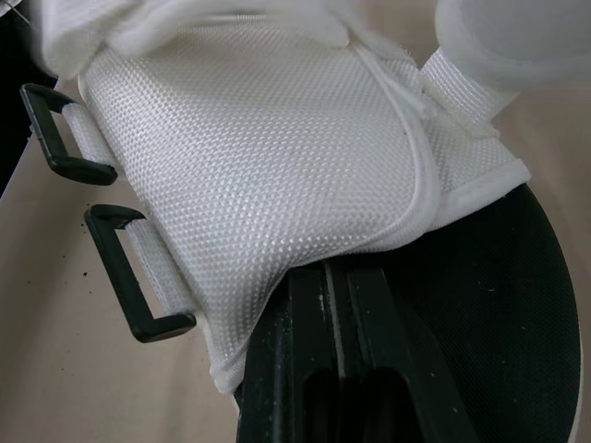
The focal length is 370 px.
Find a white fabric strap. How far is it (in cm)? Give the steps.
Pixel: (471, 101)
Opposite edges: (421, 71), (495, 115)
Apparent size = sqrt((495 - 421)^2 + (115 - 71)^2) = 86 px
True size ≈ 2.6 cm
Distance = focal length * true size / apparent size = 370 * 2.6 / 86 = 11.2 cm
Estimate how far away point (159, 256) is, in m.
0.089
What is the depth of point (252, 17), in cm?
10.4
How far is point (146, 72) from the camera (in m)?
0.096
